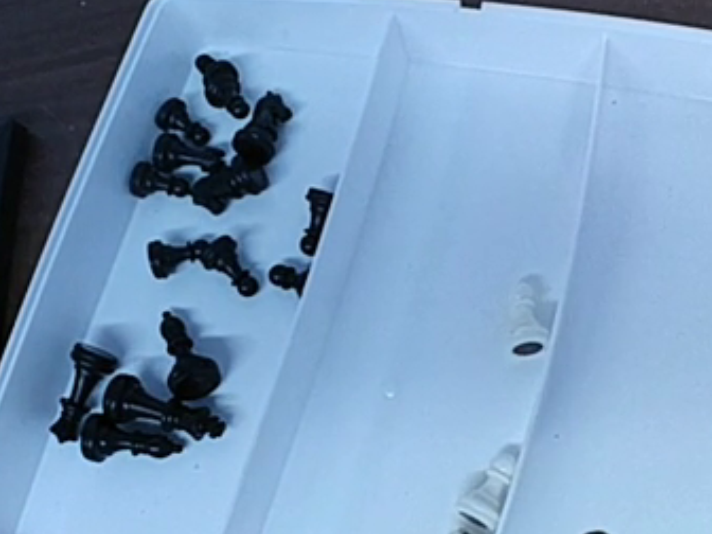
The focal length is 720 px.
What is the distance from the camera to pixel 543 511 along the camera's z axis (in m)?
0.221

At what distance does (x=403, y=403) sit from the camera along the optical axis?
0.244m

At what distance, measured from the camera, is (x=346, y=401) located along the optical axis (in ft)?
0.817

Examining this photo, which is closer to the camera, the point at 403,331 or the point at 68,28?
the point at 403,331

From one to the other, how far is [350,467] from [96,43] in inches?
9.75

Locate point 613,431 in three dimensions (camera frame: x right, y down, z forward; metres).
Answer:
(0.085, 0.054, 0.224)

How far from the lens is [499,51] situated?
26.3 centimetres

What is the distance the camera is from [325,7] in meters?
0.266

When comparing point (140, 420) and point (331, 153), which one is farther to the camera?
point (331, 153)

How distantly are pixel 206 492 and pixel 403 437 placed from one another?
0.074 m

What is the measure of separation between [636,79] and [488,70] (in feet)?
0.194

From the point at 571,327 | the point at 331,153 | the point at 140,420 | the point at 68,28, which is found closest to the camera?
the point at 571,327

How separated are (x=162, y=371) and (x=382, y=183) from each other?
111 mm

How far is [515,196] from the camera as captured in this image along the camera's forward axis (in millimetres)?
257

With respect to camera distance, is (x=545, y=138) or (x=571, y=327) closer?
(x=571, y=327)

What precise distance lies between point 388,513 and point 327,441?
1.31 inches

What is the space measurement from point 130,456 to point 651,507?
18.8 cm

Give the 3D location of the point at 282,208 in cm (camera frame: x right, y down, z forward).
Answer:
(-2.9, -2.3, 27.9)

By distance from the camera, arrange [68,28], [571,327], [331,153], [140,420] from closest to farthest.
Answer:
[571,327] < [140,420] < [331,153] < [68,28]

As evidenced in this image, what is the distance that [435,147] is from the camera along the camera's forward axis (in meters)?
0.271

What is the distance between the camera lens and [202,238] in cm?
28.2

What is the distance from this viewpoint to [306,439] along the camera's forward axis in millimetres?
247

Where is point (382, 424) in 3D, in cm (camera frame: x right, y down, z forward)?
(1.0, 5.4, 24.4)
